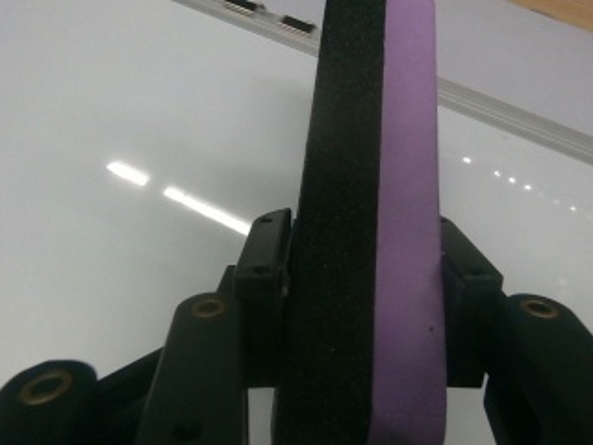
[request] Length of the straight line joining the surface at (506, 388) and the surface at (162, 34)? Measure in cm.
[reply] 21.7 centimetres
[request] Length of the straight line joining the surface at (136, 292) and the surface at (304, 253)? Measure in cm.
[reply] 9.6 centimetres
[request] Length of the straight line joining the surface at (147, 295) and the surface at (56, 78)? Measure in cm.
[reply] 11.8 centimetres
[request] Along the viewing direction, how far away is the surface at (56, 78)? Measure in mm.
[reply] 192 millimetres
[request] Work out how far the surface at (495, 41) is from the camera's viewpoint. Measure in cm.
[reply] 24.3 centimetres
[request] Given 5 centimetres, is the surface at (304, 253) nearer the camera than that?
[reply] No
